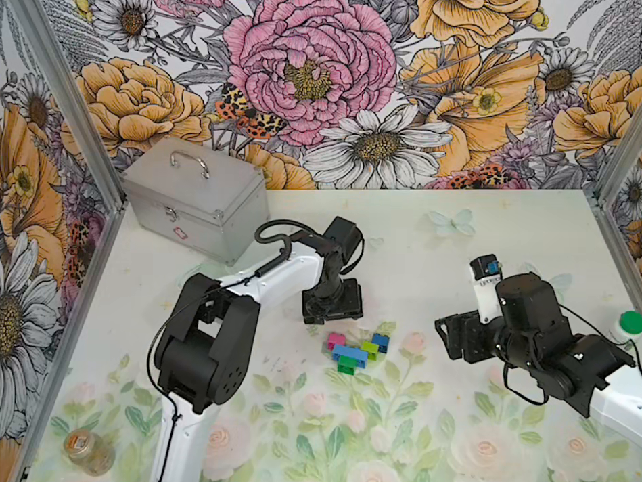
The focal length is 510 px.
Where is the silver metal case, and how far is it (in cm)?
(205, 198), 102.4 cm
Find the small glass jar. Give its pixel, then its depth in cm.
(85, 449), 77.1 cm
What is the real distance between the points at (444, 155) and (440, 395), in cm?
55.0
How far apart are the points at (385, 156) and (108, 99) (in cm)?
60.7
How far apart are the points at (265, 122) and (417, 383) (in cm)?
62.9
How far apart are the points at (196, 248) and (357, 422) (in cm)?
51.1
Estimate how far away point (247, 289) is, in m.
0.606
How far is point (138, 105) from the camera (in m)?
1.083
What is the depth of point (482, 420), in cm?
89.4
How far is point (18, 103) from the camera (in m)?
0.905
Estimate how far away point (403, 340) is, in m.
0.993
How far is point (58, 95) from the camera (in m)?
1.019
